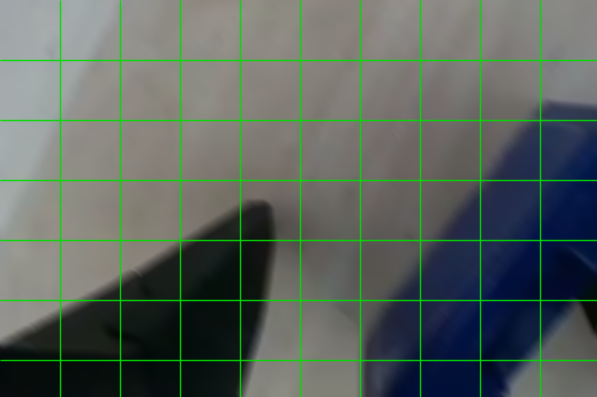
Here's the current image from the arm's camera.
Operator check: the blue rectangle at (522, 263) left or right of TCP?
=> Right
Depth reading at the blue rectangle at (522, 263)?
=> 76 millimetres
